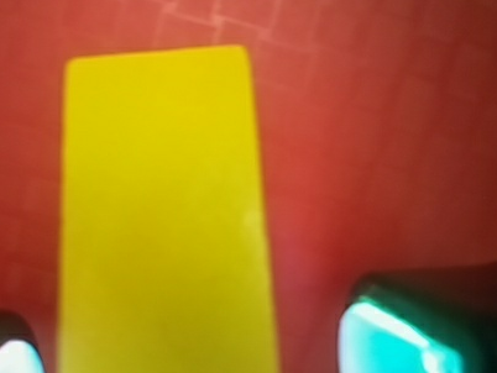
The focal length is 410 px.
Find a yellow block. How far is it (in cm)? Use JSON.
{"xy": [174, 273], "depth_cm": 6.8}
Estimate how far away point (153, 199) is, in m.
0.07
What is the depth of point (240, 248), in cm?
6.8
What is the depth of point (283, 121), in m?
0.08
